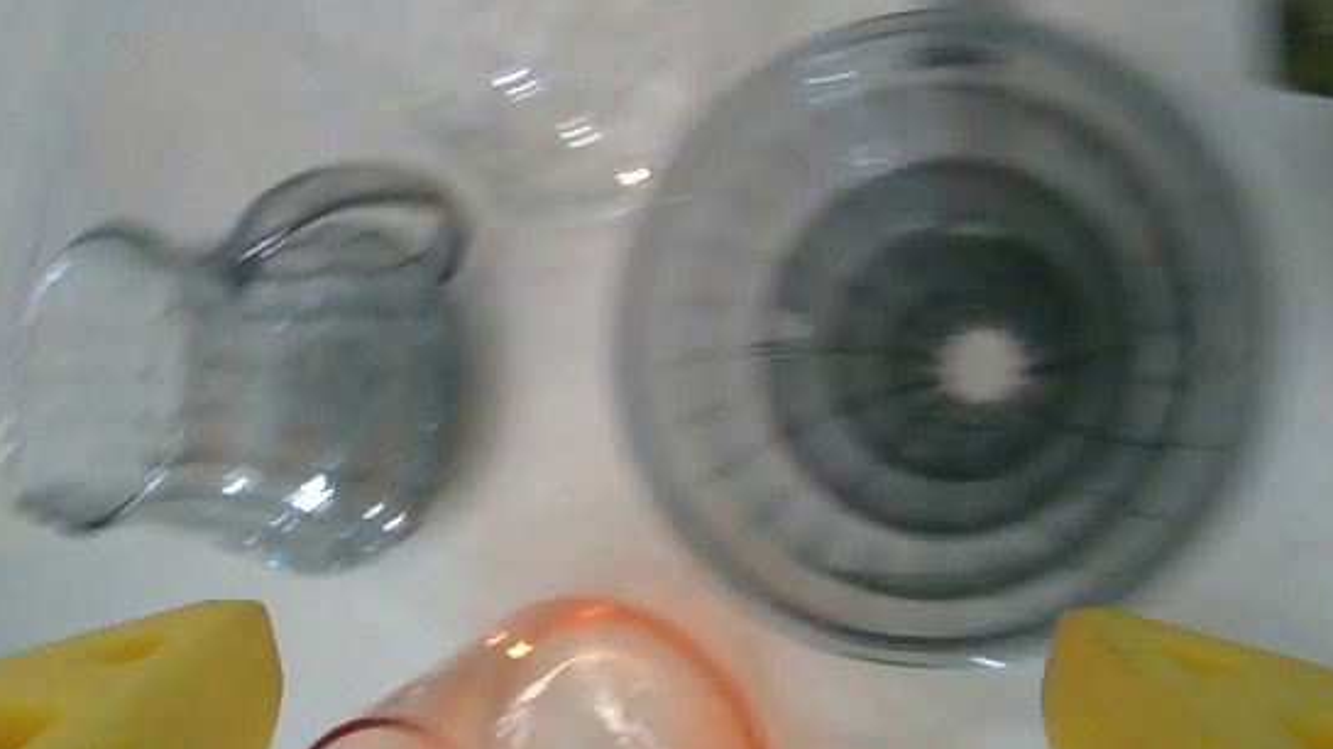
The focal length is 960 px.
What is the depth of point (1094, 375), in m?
0.18
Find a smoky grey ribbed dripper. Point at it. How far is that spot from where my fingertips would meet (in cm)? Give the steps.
Where the fingertips would meet: pixel (662, 650), depth: about 9.4 cm
Smoky grey ribbed dripper: pixel (950, 356), depth: about 22.8 cm
Forward = object depth - fingertip depth = 22.8 - 9.4 = 13.4 cm
Right of the fingertips: about 7.0 cm
Down from the fingertips: about -2.2 cm
Distance = sqrt(forward^2 + right^2 + down^2) = sqrt(13.4^2 + 7.0^2 + (-2.2)^2) = 15.3 cm
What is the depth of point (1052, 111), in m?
0.15
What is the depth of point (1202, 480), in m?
0.13
